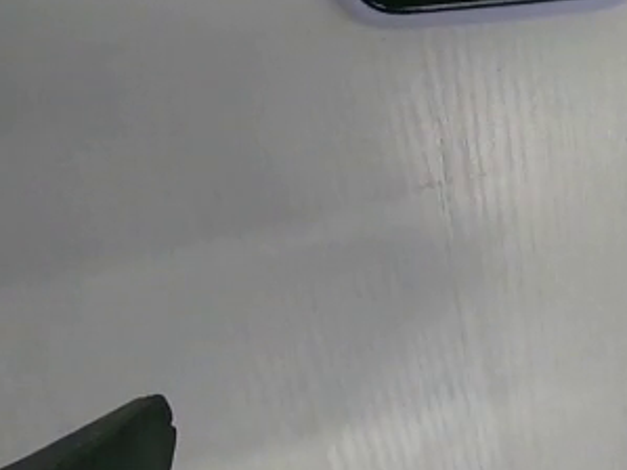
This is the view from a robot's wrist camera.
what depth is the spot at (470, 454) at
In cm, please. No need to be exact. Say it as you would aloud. twenty-two centimetres
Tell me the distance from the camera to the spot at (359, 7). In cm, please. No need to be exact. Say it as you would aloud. nineteen centimetres
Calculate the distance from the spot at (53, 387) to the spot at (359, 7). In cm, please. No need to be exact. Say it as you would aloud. eleven centimetres
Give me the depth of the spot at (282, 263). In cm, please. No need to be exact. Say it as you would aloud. twenty centimetres
